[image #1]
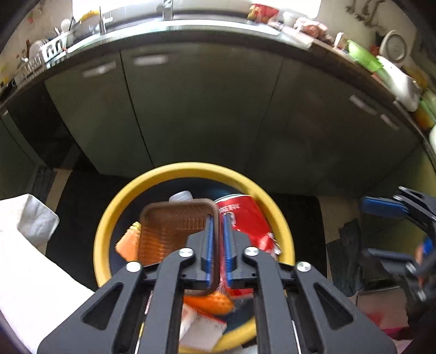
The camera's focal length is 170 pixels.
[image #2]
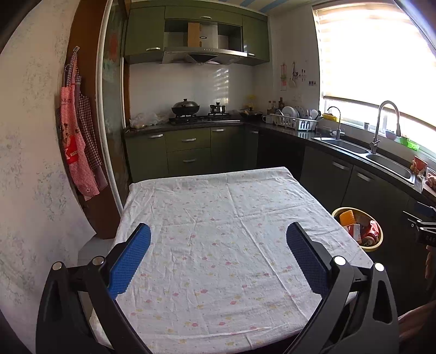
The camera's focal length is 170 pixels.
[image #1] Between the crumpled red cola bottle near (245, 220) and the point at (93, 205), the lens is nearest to the crumpled red cola bottle near (245, 220).
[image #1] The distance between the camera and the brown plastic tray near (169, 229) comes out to 0.151 meters.
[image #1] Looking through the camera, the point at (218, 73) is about 0.328 meters away.
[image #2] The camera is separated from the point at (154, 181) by 0.562 meters.
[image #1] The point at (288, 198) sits 0.864 meters from the camera.
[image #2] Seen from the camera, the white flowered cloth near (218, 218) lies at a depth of 0.422 meters.
